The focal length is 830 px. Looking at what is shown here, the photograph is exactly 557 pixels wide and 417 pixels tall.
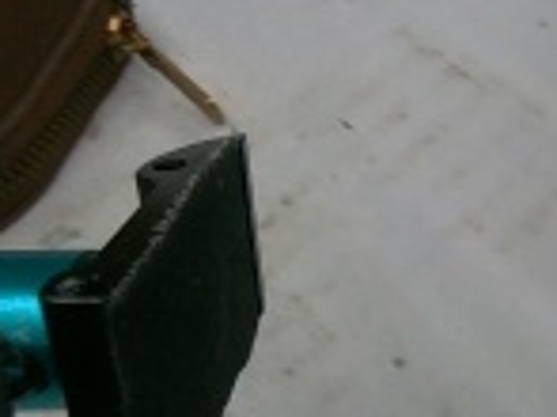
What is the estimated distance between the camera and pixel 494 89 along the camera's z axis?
19.7 centimetres

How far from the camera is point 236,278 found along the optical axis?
105 mm

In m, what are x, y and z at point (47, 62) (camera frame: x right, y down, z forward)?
(-0.049, -0.032, 0.198)

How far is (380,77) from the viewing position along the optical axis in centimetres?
20.7

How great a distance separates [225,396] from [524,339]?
3.08 inches

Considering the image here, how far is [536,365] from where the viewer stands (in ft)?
0.502

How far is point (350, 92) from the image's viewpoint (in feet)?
0.674

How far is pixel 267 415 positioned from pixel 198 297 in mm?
73

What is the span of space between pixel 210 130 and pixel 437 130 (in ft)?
0.180

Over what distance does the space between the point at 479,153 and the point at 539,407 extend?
0.208ft

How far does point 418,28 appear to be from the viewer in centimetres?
21.5

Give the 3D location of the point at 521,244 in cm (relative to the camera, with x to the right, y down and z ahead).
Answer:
(5.2, 0.8, 17.0)

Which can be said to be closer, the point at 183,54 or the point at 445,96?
the point at 445,96

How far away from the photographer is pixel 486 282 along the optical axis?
0.166m

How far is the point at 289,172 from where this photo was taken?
0.195m

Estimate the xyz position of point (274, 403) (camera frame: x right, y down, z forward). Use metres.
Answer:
(0.000, 0.038, 0.161)

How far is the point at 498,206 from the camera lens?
0.177 metres

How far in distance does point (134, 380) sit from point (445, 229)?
4.30 inches

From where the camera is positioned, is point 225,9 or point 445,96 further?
point 225,9

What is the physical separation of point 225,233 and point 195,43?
134 mm
